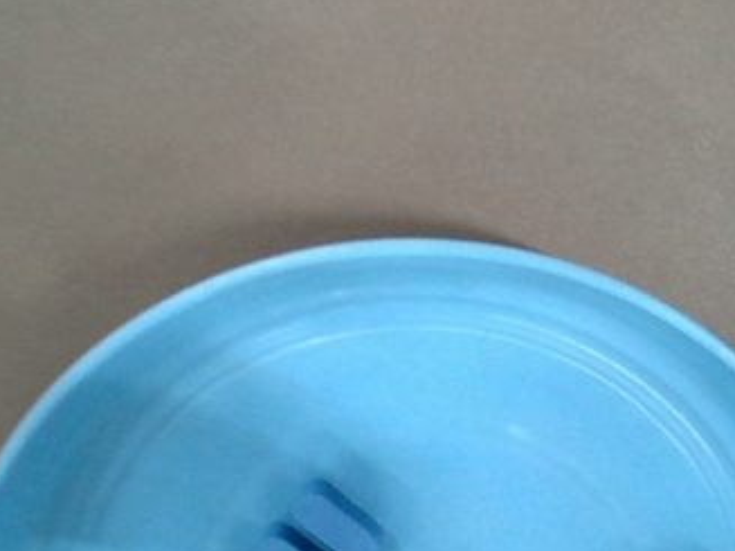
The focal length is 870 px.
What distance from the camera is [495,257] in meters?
0.158

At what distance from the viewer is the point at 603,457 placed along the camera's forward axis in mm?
187

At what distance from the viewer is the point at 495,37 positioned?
18.0 centimetres

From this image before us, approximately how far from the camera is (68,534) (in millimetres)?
190

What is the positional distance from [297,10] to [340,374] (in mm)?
75

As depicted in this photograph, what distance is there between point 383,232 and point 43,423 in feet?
0.256

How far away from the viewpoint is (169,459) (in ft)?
0.626

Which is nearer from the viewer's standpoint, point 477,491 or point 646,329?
point 646,329

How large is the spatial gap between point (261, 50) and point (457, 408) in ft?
0.278

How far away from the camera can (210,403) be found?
188 mm

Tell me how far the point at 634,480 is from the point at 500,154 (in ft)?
0.254

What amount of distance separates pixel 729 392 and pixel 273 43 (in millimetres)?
115

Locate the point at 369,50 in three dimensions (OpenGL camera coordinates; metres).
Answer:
(0.001, 0.045, -0.182)

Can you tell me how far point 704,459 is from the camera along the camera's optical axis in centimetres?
18.4

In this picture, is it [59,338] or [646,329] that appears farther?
[59,338]

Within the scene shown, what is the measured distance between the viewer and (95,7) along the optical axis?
184 millimetres

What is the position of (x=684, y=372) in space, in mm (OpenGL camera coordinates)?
(64, -20, -172)

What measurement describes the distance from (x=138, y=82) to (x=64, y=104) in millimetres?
16

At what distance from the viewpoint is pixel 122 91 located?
18.6 cm

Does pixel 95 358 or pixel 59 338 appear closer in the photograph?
pixel 95 358

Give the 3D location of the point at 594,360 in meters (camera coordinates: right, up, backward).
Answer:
(0.048, -0.018, -0.181)
